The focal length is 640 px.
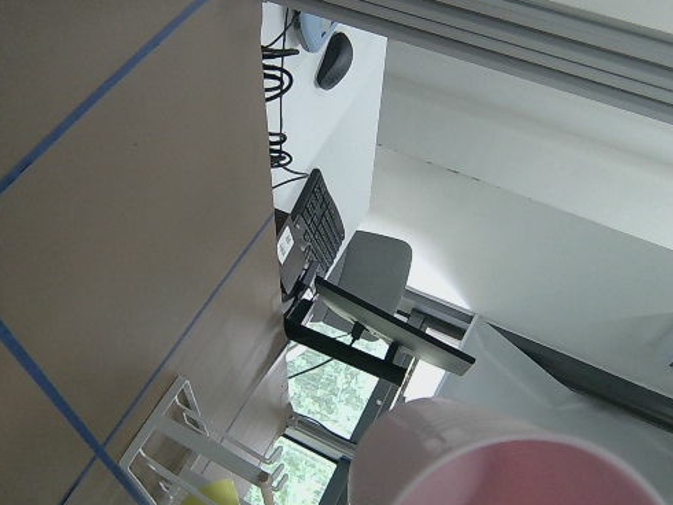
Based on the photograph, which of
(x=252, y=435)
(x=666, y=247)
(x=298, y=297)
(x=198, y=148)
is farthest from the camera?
(x=666, y=247)

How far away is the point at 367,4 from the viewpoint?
561 millimetres

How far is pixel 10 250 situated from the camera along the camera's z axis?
46.2 cm

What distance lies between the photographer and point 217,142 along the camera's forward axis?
2.260 ft

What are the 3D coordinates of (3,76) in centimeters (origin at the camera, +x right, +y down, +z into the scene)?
(-21.1, -11.2, 39.5)

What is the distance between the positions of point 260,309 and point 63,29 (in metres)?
0.664

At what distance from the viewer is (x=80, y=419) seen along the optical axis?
647mm

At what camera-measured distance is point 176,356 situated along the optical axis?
0.807 m

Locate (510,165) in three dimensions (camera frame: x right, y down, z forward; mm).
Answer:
(674, -339, 2498)

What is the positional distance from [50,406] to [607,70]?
0.566 m

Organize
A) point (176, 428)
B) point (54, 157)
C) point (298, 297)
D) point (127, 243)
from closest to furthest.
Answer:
point (54, 157)
point (127, 243)
point (176, 428)
point (298, 297)

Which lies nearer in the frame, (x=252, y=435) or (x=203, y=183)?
(x=203, y=183)

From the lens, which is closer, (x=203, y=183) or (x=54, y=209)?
(x=54, y=209)

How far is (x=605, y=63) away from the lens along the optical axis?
1.659 feet

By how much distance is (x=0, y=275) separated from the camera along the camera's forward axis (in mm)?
463

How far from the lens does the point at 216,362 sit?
953 millimetres

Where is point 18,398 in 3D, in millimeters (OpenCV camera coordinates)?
(-271, 125, 539)

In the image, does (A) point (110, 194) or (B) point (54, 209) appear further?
(A) point (110, 194)

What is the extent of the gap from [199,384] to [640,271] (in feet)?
6.653

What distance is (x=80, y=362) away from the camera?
23.88 inches

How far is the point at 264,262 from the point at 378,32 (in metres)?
0.476

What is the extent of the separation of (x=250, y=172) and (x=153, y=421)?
0.337m

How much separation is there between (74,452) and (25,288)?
0.251 metres
